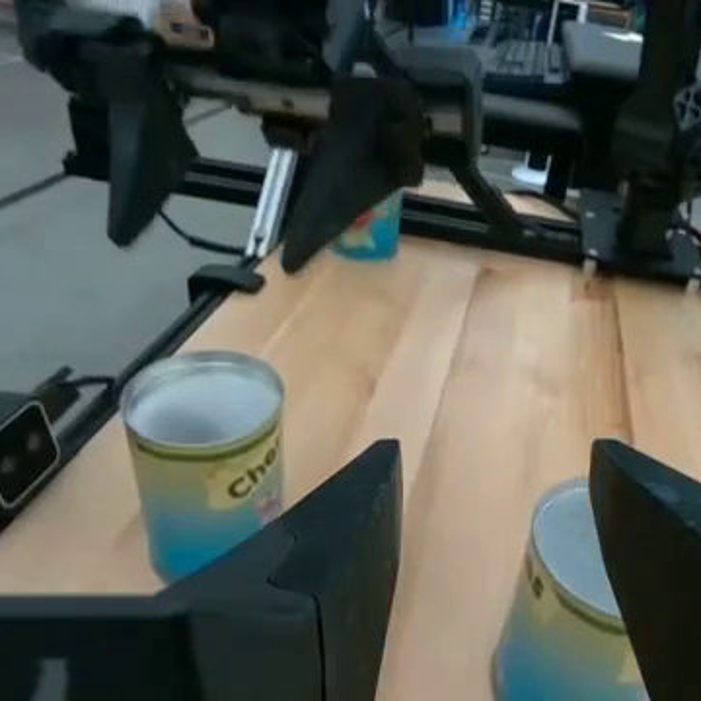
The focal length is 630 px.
Query: How far ahead along the tool axis is the can @ (205, 398) from the TCP? Measure in mm.
Result: 152
Query: From the jaws, how far left or right is the can @ (205, 398)? Measure in mm. Count left as positive.
Result: 114
